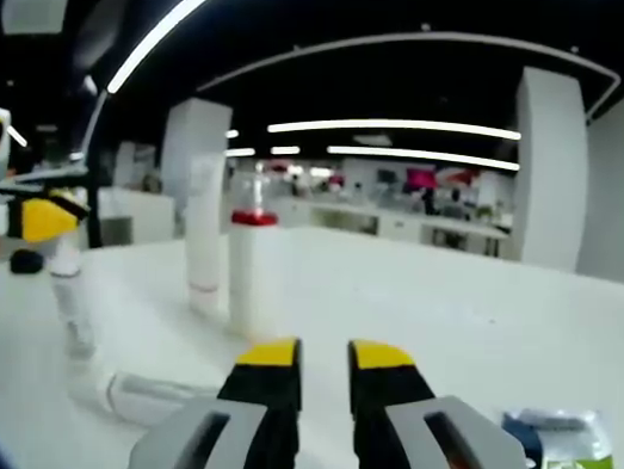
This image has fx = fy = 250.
Can you see whether the tall white squeeze tube seen at (x=203, y=230) or the point at (x=481, y=218) is farther from the camera? Answer: The point at (x=481, y=218) sits farther back.
Can you see whether the point at (x=531, y=300) or the point at (x=232, y=266) is farther from the camera? Answer: The point at (x=531, y=300) sits farther back.
Can you see whether the point at (x=312, y=419) or the point at (x=267, y=282) is farther from the camera? Answer: The point at (x=267, y=282) sits farther back.
Can you see whether the point at (x=277, y=277) or the point at (x=369, y=122) is farther from the camera? Answer: The point at (x=369, y=122) sits farther back.
Estimate, in the real 3D scene, the distance from the point at (x=277, y=277) to the tall white squeeze tube seen at (x=203, y=230). Answer: Roughly 3.9 inches.
